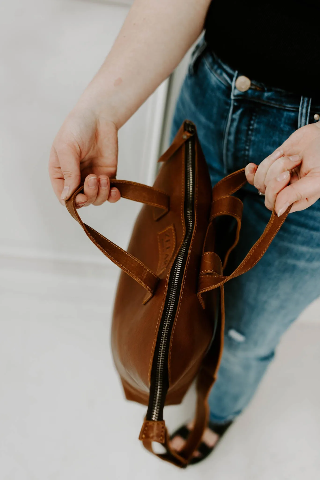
### Distance, the black sandal at pixel (202, 445) to the brown leather bag at pixel (173, 286), in cm? Reply in plain English.
In the real scene, the black sandal at pixel (202, 445) and the brown leather bag at pixel (173, 286) are separated by 47.6 cm, point to point.

